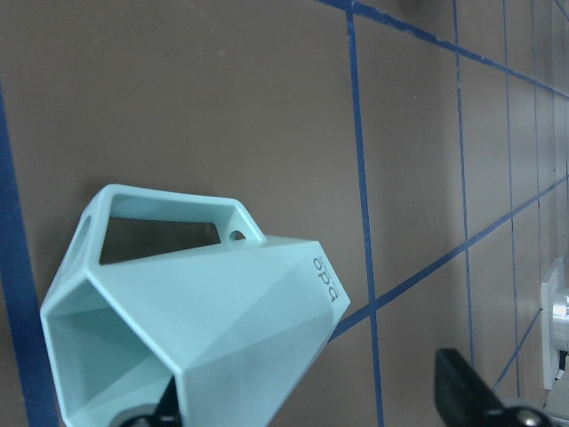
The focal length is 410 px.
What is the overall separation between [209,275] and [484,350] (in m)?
0.558

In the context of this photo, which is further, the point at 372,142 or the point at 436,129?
the point at 436,129

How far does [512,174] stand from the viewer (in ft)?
2.318

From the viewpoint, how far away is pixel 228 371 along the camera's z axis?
12.2 centimetres

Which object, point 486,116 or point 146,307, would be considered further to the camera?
point 486,116

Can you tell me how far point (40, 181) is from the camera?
0.499 ft

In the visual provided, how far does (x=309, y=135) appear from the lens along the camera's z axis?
0.906 feet

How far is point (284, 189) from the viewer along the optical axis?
10.13 inches

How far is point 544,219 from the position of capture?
0.935 meters

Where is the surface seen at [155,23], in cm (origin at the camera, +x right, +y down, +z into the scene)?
(-6.0, -8.8, 18.8)

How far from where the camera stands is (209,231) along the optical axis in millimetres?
209

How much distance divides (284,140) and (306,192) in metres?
0.038

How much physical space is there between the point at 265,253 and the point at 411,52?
12.35 inches

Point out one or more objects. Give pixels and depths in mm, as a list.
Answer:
- cup (204, 320): 125 mm

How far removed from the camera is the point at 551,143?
1008 millimetres

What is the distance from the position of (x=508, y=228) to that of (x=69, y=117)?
0.696m

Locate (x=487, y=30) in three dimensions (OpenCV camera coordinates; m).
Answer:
(0.289, -0.266, 0.592)

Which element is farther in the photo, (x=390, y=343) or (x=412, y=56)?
(x=412, y=56)
